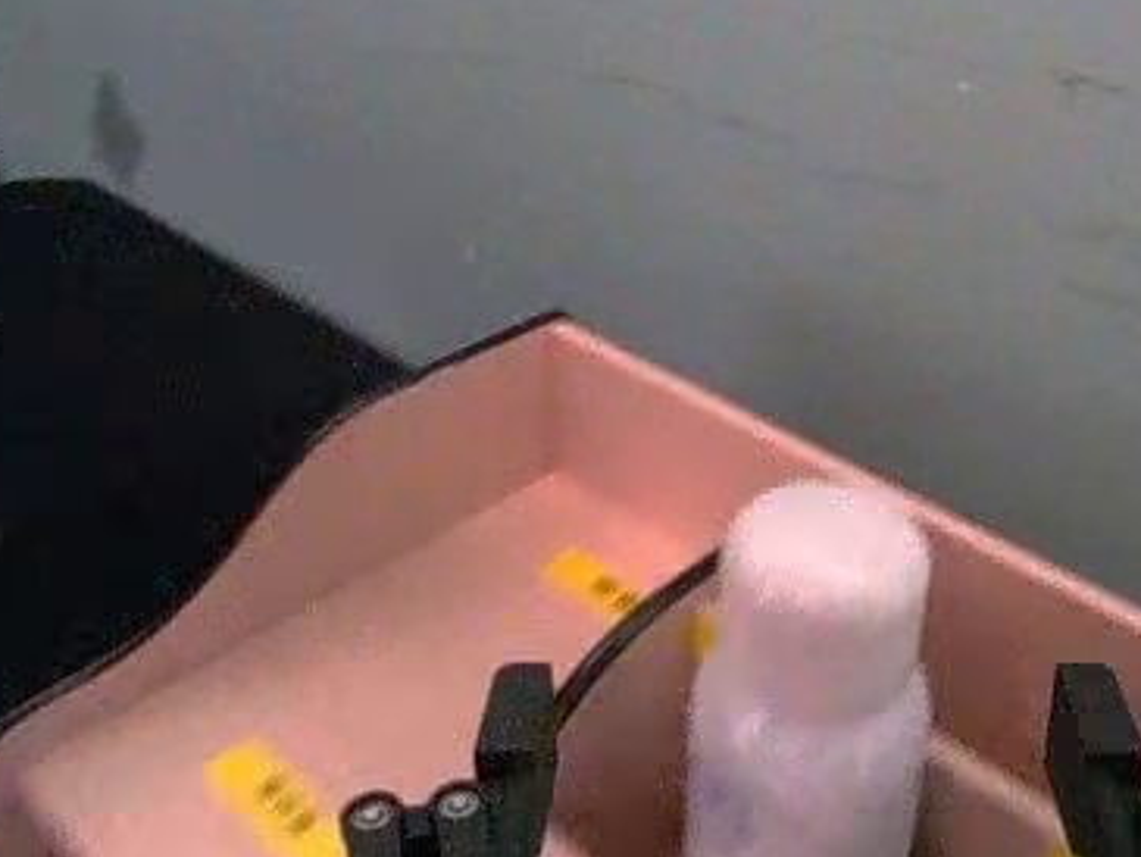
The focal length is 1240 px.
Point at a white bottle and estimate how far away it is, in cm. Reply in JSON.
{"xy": [811, 711], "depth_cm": 20.6}
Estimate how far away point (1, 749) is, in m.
0.284
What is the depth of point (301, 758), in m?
0.296
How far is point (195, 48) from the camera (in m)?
0.655
